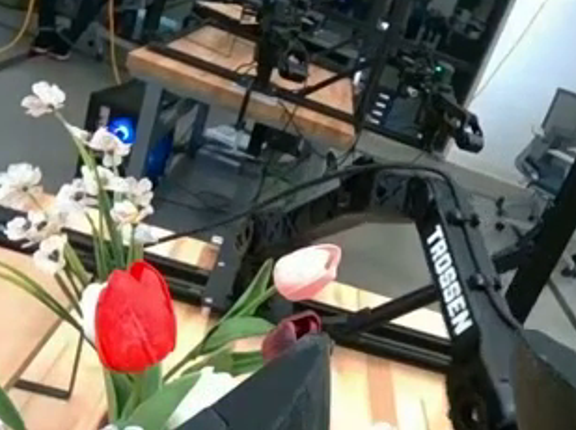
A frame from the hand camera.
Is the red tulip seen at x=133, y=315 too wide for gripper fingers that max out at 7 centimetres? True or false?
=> false
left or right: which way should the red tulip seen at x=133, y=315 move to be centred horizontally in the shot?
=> right
